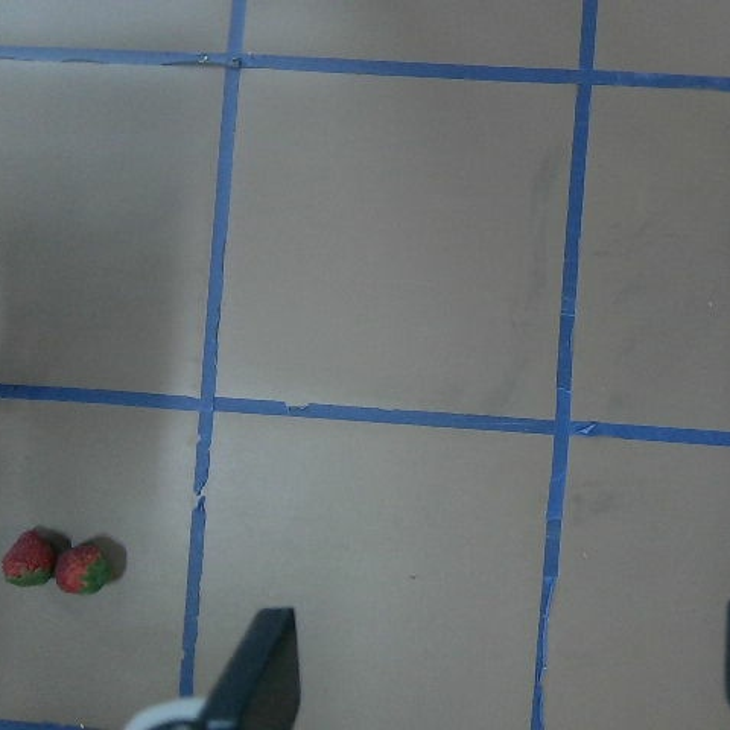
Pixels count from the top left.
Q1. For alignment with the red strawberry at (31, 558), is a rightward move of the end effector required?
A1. No

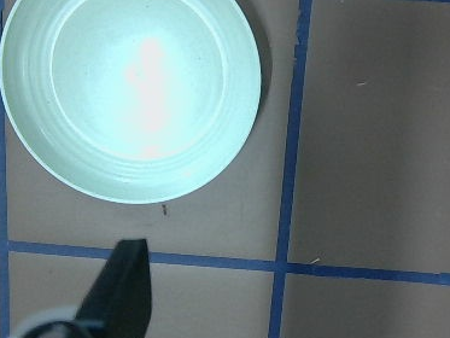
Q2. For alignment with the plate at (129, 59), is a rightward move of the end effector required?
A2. No

